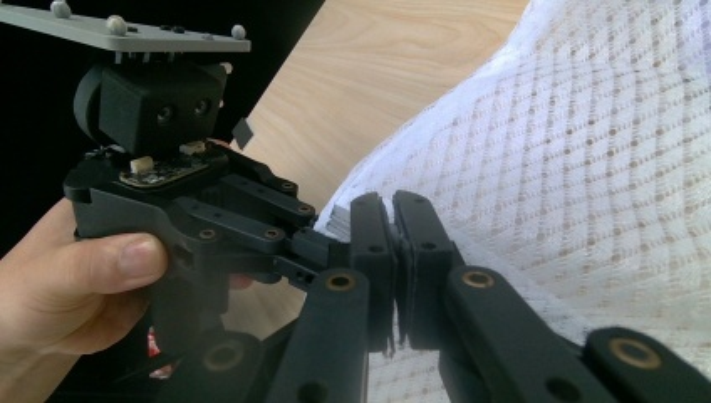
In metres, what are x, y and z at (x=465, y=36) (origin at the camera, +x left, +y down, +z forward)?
(-0.066, -0.098, 0.213)

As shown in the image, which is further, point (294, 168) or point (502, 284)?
point (294, 168)

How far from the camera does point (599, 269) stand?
0.117 m

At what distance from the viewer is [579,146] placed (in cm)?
13.5

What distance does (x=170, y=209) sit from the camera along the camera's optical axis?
12.9 cm

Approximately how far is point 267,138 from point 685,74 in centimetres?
30.2

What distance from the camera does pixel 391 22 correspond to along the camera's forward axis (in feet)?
0.895

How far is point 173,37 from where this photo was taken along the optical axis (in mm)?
130

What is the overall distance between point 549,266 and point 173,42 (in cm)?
15.4

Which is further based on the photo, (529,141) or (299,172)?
(299,172)

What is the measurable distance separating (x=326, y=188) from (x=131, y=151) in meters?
0.130

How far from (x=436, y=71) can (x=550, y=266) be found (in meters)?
0.138

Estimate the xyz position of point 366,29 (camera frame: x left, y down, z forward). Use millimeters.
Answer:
(-10, -141, 297)

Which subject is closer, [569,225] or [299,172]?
[569,225]

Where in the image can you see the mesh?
(587, 168)

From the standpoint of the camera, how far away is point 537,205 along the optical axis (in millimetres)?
137

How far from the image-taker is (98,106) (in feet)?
0.452

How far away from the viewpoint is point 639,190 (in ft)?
0.389
